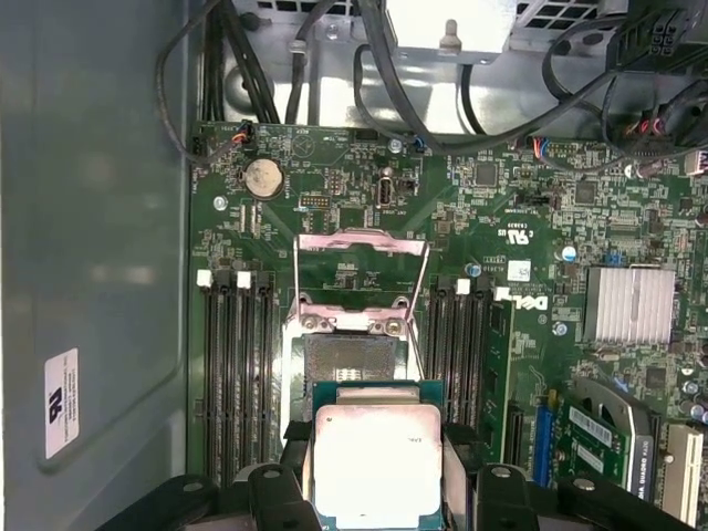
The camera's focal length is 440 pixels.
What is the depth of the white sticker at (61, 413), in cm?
14.0
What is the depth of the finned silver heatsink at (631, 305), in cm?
23.8
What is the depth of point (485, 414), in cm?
24.4
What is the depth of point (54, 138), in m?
0.12
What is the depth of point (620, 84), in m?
0.26
